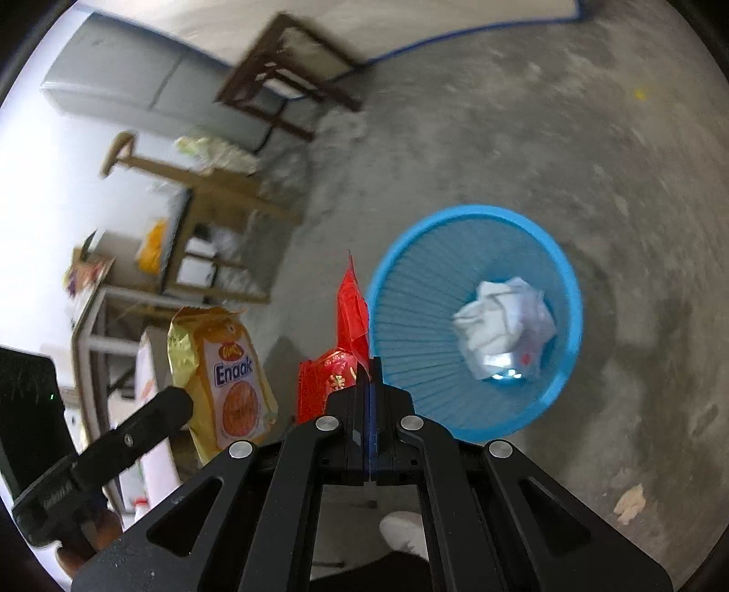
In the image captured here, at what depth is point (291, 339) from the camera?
831 millimetres

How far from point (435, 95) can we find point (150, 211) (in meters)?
1.877

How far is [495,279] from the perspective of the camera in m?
0.395

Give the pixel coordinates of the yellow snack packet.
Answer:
(228, 374)

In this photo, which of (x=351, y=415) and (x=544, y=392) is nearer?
(x=351, y=415)

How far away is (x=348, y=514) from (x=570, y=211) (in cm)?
85.4

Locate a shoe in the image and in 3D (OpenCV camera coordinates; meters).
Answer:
(403, 533), at (0.065, 0.462, 0.410)

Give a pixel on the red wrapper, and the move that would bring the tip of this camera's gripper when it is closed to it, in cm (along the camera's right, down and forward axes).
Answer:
(351, 310), offset (-1.0, -3.2, -0.9)

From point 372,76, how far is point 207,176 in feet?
2.257

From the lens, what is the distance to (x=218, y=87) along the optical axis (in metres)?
0.976

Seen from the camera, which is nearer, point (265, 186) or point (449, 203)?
point (449, 203)

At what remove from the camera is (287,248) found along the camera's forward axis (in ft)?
3.037

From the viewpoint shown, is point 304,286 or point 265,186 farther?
point 265,186

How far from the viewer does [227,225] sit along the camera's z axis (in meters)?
1.167

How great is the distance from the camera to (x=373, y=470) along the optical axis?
0.219 feet

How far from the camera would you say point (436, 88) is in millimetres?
601

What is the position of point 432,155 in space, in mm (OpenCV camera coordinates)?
(144, -344, 589)

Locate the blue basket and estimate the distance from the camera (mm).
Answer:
(460, 214), 308 mm

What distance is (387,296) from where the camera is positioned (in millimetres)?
360

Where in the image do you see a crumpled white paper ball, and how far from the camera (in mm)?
(501, 328), 351 mm

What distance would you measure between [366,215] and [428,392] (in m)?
0.504

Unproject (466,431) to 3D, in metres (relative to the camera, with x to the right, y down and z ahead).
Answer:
(0.099, 0.137, 0.259)
